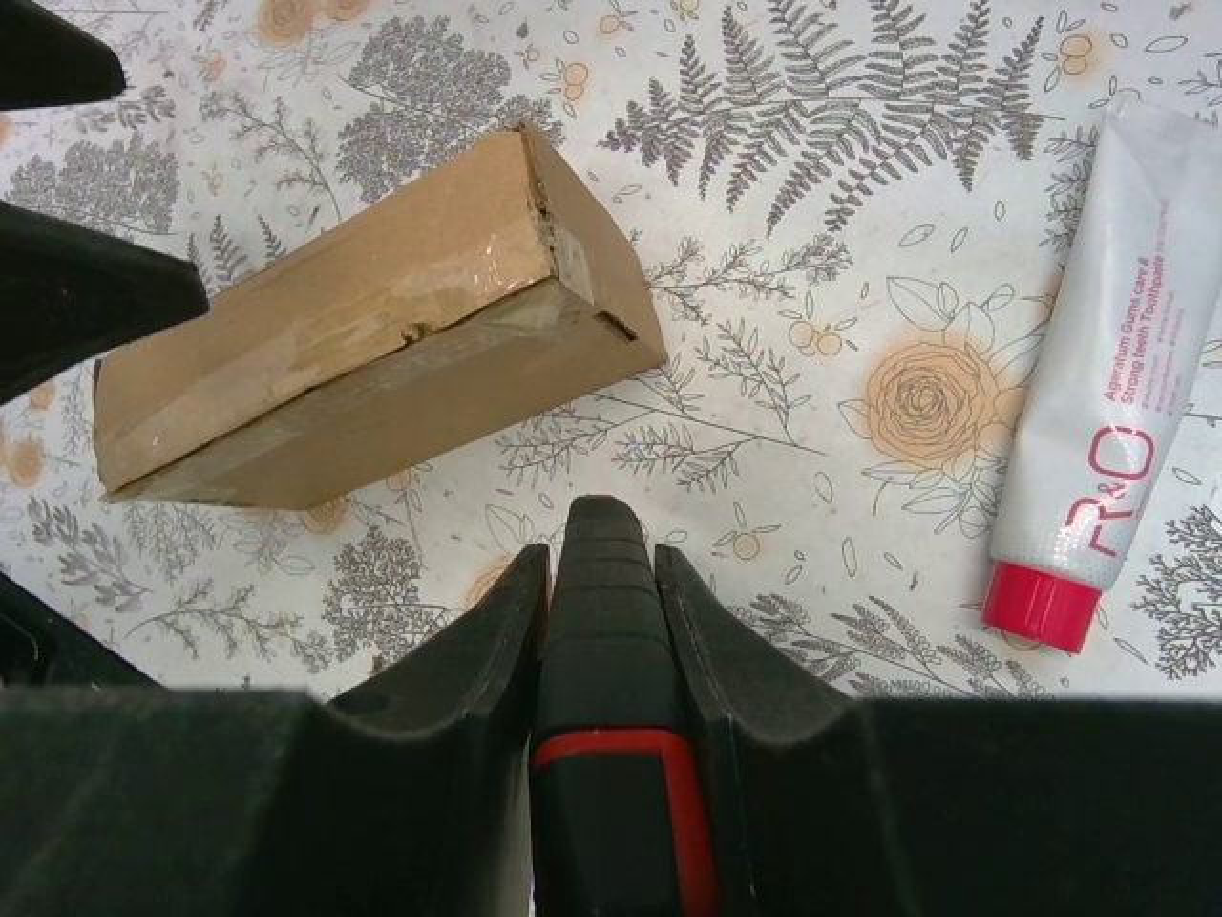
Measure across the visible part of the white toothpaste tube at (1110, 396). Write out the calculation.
Physical span: about 15.9 cm
Edges: (1040, 643), (1189, 119)
Span in the image = sqrt((1189 - 1040)^2 + (643 - 119)^2) = 545 px
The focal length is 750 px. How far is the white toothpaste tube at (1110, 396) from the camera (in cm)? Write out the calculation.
Distance = focal length * physical span / span in the image = 750 * 15.9 / 545 = 21.9 cm
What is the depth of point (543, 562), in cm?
13.3
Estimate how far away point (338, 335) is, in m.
0.217
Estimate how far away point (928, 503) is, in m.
0.242
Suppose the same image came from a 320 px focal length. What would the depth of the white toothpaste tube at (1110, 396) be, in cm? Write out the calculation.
Distance = focal length * physical span / span in the image = 320 * 15.9 / 545 = 9.3 cm
